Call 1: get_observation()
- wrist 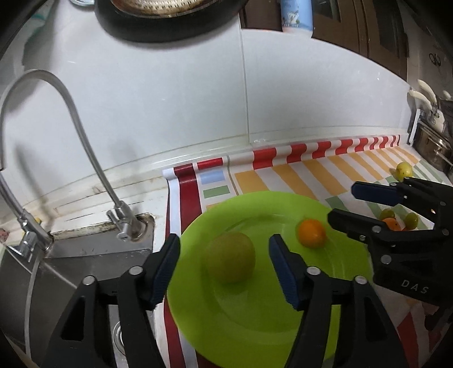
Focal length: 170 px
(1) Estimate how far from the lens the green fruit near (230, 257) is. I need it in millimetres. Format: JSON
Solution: {"estimate_mm": 143}
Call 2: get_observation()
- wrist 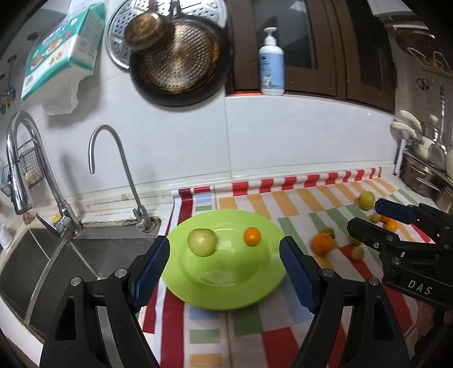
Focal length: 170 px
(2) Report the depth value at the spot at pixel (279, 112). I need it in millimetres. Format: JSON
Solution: {"estimate_mm": 375}
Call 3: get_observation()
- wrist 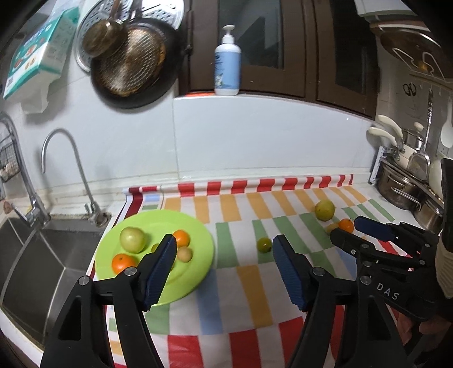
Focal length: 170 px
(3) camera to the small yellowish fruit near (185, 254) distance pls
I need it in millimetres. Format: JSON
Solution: {"estimate_mm": 261}
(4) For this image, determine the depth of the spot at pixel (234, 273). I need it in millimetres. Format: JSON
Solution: {"estimate_mm": 256}
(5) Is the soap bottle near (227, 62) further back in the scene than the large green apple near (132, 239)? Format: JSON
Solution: {"estimate": true}
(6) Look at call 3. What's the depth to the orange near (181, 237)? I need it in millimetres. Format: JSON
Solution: {"estimate_mm": 285}
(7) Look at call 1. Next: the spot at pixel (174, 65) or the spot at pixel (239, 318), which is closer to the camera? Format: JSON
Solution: {"estimate": "spot at pixel (239, 318)"}
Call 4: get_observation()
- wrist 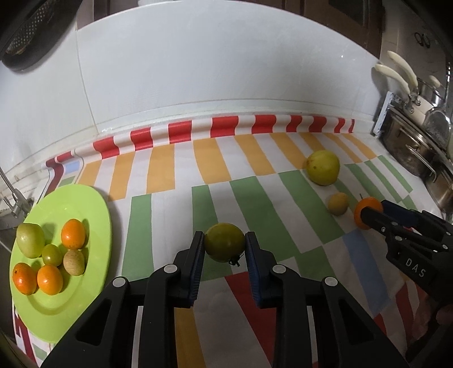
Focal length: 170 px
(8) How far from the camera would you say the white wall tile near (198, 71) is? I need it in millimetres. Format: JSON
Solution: {"estimate_mm": 222}
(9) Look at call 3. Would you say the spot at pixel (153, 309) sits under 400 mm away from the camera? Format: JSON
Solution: {"estimate": true}
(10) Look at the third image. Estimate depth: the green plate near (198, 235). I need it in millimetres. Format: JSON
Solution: {"estimate_mm": 311}
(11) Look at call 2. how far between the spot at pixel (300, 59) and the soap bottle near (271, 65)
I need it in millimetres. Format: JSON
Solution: {"estimate_mm": 152}
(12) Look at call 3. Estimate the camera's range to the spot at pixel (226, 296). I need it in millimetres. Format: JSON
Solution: {"estimate_mm": 222}
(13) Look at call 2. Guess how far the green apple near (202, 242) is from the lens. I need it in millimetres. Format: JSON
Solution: {"estimate_mm": 269}
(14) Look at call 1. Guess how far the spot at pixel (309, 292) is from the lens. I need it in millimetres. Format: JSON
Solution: {"estimate_mm": 63}
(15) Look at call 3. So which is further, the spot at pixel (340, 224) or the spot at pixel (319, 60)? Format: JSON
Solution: {"estimate": "spot at pixel (319, 60)"}
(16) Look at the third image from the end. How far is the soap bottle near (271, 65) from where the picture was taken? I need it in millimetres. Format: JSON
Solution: {"estimate_mm": 318}
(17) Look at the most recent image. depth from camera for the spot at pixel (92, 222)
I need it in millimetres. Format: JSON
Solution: {"estimate_mm": 155}
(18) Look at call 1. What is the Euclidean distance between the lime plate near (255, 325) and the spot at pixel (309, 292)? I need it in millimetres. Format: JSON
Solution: {"estimate_mm": 97}
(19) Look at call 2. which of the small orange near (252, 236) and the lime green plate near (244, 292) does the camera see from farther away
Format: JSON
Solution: {"estimate": "small orange"}
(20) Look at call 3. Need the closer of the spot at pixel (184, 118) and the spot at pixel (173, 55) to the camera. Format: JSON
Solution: {"estimate": "spot at pixel (173, 55)"}
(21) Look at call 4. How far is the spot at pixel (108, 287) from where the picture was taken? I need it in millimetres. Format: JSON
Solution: {"estimate_mm": 56}
